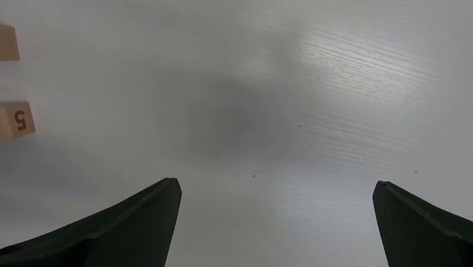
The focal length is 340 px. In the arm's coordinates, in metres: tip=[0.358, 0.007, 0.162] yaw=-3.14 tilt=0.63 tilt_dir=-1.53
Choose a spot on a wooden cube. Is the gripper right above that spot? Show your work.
Wooden cube: at (15, 116)
Going straight down, the gripper lands at: (280, 121)
Offset right in the image ≈ -0.243 m
Offset up in the image ≈ 0.007 m
Image right, in the arm's axes = (cos(yaw), sin(yaw)) = (cos(-3.14), sin(-3.14)) = (-1.000, -0.002)
Image up, in the arm's axes = (-sin(yaw), cos(yaw)) = (0.002, -1.000)
Move = offset right × image right + offset up × image up = -0.243 × (-1.000, -0.002) + 0.007 × (0.002, -1.000) = (0.243, -0.007) m
Goal = tip + move = (0.358, 0.007) + (0.243, -0.007) = (0.601, 0.000) m
Distance to move = √(0.243² + (-0.007)²) = 0.243 m
Lined up (within 0.02 m)? 0.243 ≥ 0.02, so no
